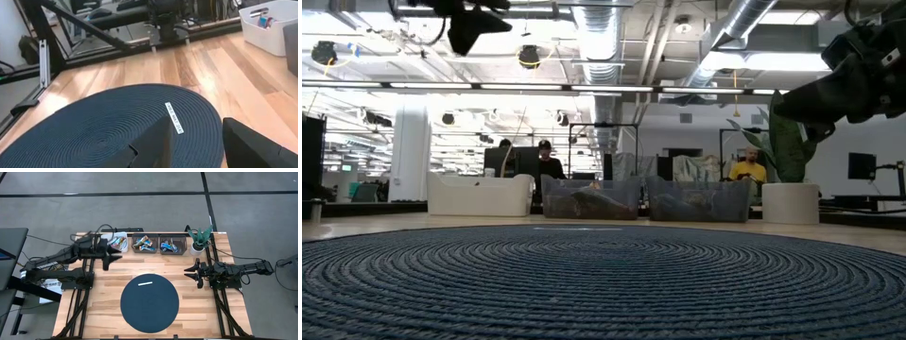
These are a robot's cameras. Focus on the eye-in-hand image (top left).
the spot at pixel <13, 83> minus the spot at pixel <93, 94> depth - 25.4 centimeters
the spot at pixel <163, 82> camera depth - 52.2 centimeters
less depth (the white bin at pixel <282, 23> vs the spot at pixel <26, 39>) - the white bin at pixel <282, 23>
range to the spot at pixel <163, 141> - 7.8 centimeters
distance from camera to the mat at pixel <89, 142> - 39.0 centimeters
the spot at pixel <269, 44> observed depth - 50.1 centimeters
